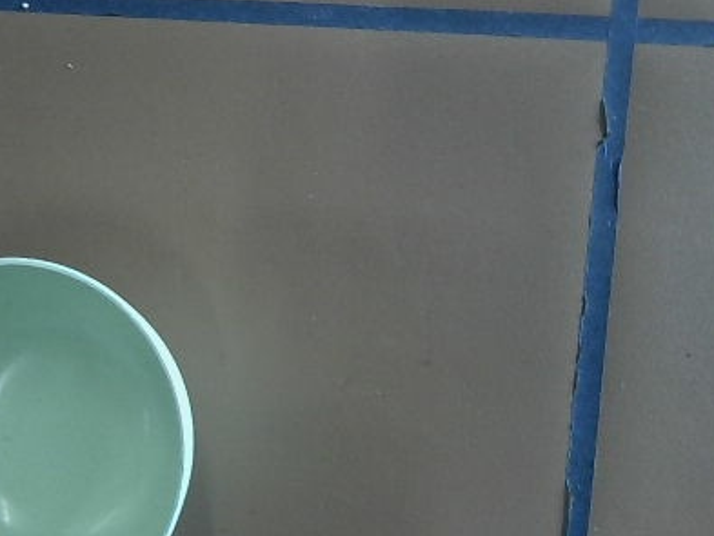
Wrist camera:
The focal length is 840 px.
Operator: Can you tell how far the surface at (209, 249) is from the camera, in metres?
Robot: about 0.347 metres
Operator: From where this photo was taken, how far away is the surface at (242, 357), in metres?
Robot: about 0.344 metres
Operator: Judging from the image, how far is the surface at (158, 277) from the surface at (209, 249), in metres?
Robot: about 0.025 metres
Operator: The surface at (317, 524) and the surface at (344, 473): distance, in metres?
Robot: about 0.023 metres
Operator: Give an estimate of the distance between the surface at (95, 186) and the surface at (242, 357). Use metres.
Robot: about 0.097 metres
Operator: Could you estimate how far the surface at (407, 358) is from the camera, in metres?
Robot: about 0.336 metres
